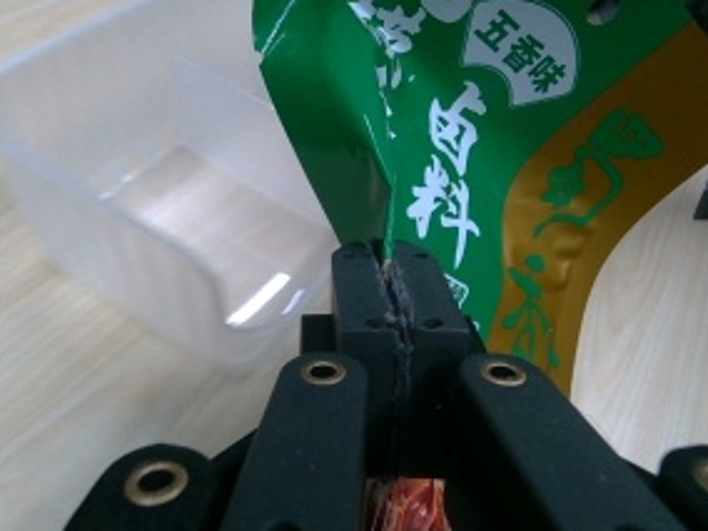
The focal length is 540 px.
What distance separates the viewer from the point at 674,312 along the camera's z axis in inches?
12.87

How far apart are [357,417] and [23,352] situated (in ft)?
0.719

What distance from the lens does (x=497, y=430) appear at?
62 mm

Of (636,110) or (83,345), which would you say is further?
(83,345)

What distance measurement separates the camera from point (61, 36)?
0.731 feet

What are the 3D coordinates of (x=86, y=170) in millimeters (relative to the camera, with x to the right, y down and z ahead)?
(-136, -48, 268)

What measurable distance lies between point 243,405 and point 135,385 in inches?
1.84

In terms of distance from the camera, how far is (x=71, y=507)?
0.198 meters

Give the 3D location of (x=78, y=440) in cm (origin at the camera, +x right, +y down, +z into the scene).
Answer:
(-11.0, 7.0, 21.2)

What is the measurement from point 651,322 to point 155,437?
274 mm

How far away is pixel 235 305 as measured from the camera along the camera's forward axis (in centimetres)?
26.5

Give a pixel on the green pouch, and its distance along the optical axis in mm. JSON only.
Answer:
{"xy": [502, 115], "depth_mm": 158}

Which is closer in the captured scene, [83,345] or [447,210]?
[447,210]

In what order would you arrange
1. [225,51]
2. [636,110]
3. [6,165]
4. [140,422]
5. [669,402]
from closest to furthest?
1. [636,110]
2. [6,165]
3. [140,422]
4. [669,402]
5. [225,51]

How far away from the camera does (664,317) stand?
1.061ft

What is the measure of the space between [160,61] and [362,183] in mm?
207

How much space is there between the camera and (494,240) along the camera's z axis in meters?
0.164

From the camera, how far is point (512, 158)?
16.3 cm
